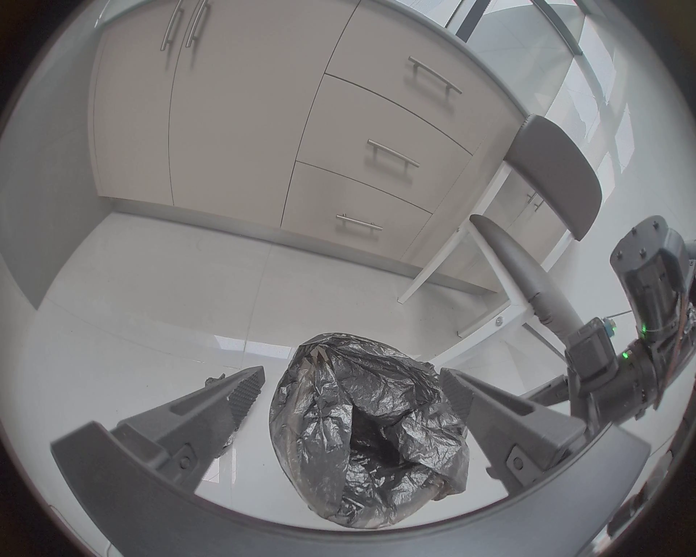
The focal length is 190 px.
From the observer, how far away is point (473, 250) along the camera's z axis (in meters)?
0.706

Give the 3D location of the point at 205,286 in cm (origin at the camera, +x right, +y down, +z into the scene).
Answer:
(-40.7, 2.0, 45.8)

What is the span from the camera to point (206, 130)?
12.53 inches

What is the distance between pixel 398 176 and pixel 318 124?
0.252 m

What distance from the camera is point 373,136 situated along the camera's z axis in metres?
0.392

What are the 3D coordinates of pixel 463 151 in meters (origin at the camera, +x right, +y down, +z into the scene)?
(0.328, -0.360, 0.413)

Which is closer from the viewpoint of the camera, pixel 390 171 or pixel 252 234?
pixel 390 171

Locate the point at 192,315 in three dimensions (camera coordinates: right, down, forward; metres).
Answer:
(-0.399, 0.094, 0.394)

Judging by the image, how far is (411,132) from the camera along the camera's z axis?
38.4 centimetres

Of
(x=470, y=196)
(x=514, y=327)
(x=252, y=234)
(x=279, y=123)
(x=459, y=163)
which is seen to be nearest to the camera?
(x=514, y=327)

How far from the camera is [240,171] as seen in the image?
0.421 meters

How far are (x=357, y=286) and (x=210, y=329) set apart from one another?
0.498 m

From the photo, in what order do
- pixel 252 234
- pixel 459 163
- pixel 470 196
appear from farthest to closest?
pixel 252 234, pixel 470 196, pixel 459 163

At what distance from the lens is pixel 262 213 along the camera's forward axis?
526mm

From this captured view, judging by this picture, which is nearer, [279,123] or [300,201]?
[279,123]

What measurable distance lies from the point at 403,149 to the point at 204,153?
0.527 meters

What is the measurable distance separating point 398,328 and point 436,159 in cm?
55.2

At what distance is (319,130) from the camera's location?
0.374 meters

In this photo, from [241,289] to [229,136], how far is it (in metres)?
0.415

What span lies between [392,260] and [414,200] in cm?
30.1

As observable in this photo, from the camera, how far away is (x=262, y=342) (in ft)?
1.421

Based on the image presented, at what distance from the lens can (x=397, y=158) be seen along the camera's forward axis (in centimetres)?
43.6

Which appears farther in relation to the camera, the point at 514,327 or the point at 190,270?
the point at 190,270
